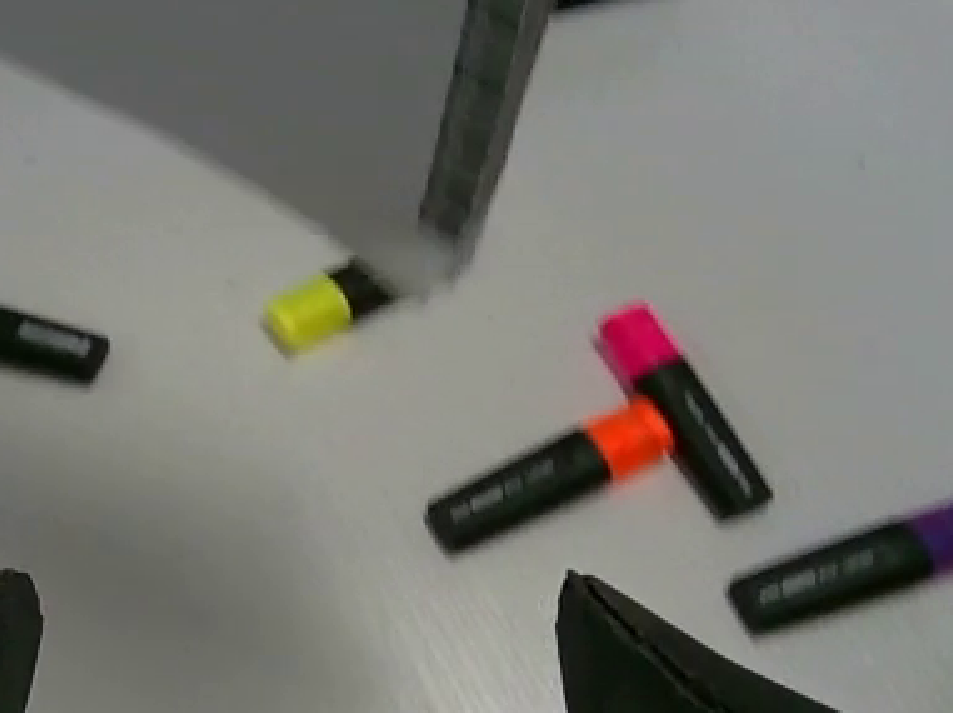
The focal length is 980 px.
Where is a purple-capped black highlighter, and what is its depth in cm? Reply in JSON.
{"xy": [901, 551], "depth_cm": 37.5}
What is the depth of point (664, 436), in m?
0.406
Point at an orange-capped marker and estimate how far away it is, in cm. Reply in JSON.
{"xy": [606, 449], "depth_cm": 40.0}
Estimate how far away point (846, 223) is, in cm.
48.1
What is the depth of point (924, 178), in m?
0.495
